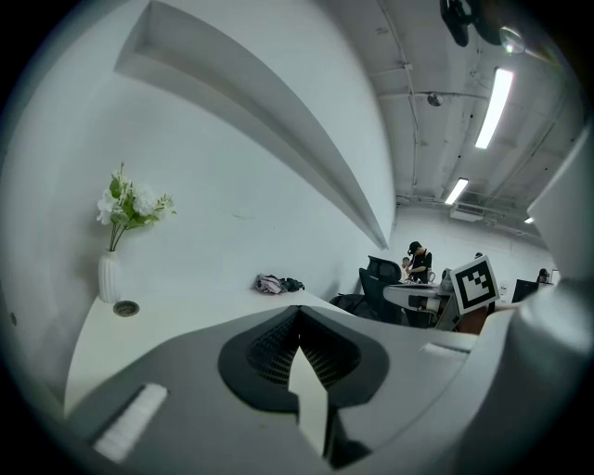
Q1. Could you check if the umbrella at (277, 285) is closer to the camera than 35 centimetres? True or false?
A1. False.

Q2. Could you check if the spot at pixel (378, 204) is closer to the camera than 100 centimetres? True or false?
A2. False.

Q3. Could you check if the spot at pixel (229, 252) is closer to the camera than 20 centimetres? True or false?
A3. False.

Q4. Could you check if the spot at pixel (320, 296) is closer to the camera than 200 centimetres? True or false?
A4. True.

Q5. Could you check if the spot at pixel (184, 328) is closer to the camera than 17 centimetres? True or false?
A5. False.

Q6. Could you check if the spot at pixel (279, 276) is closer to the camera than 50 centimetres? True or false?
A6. False.

